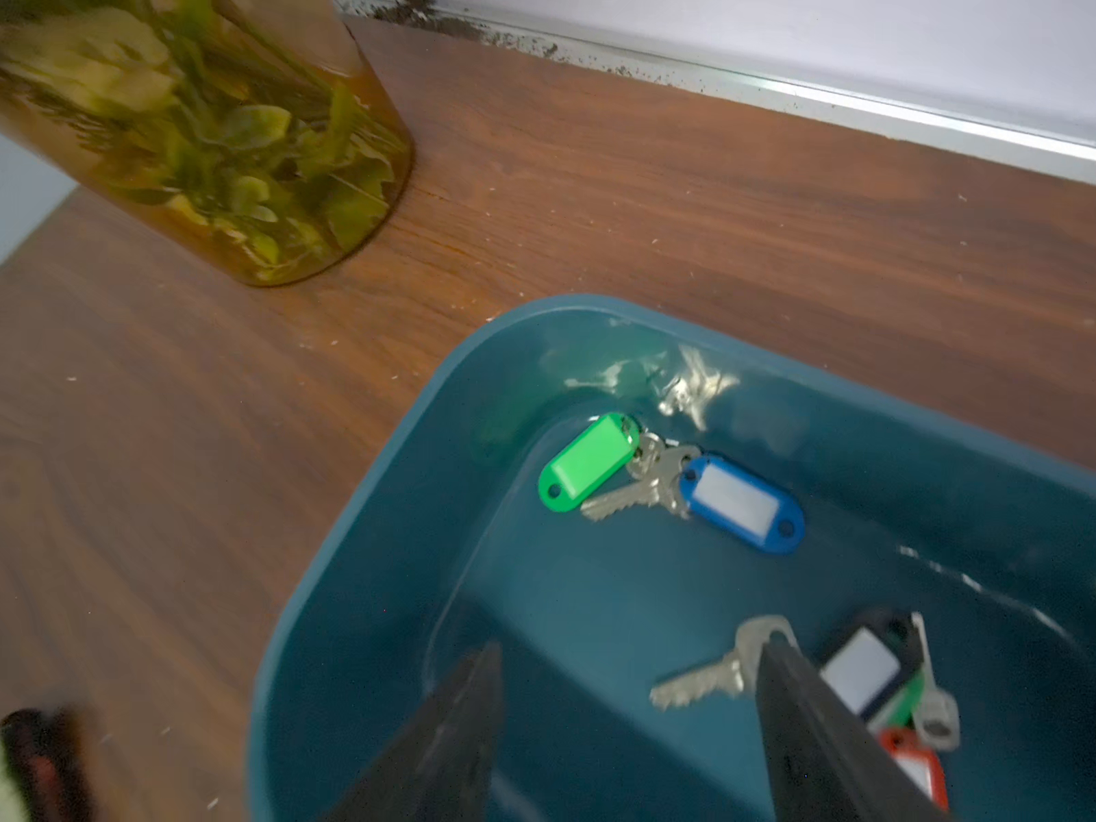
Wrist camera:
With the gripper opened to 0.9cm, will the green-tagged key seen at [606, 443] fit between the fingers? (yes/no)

no

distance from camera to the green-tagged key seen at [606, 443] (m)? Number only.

0.196

